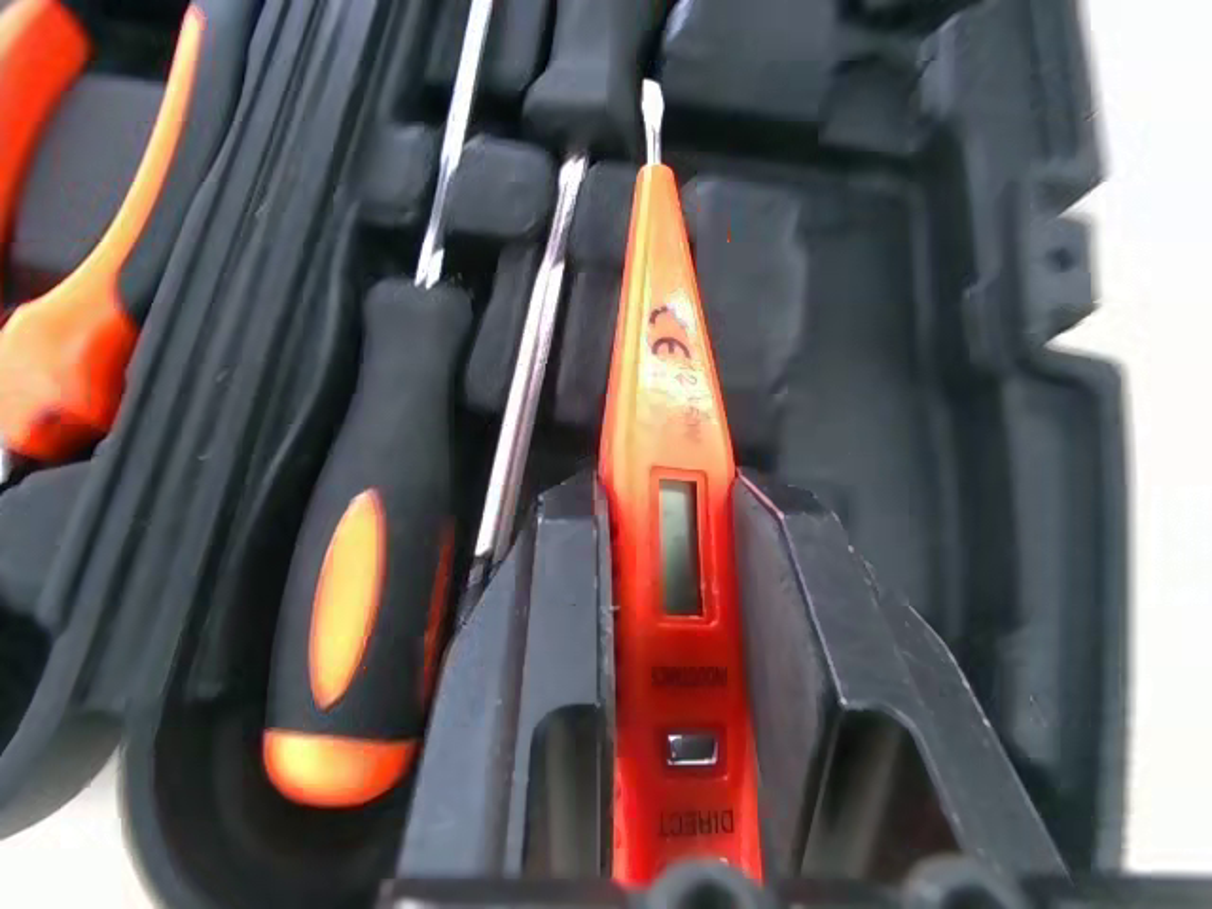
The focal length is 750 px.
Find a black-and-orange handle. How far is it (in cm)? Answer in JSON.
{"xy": [364, 601], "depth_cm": 10.7}
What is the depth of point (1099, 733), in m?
0.106
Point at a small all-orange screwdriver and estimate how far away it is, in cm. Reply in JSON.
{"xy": [667, 468], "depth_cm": 9.1}
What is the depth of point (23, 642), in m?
0.109
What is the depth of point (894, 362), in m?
0.144
